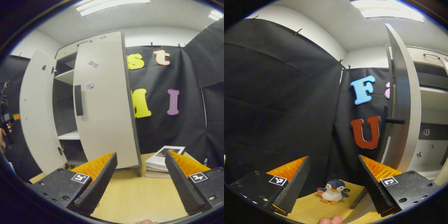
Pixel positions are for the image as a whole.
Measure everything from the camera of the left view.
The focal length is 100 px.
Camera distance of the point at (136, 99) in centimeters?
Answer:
About 88.3 centimeters from the camera.
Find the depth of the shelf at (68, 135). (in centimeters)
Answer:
Estimated at 61.6 centimeters.
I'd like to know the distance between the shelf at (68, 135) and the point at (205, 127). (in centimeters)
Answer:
Somewhere around 125.3 centimeters.
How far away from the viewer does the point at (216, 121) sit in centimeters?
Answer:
Estimated at 52.4 centimeters.
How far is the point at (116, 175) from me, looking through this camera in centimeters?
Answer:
About 54.8 centimeters from the camera.
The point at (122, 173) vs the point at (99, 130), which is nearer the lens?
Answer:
The point at (99, 130) is closest.
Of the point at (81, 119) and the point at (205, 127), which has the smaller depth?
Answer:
Closer: the point at (81, 119)
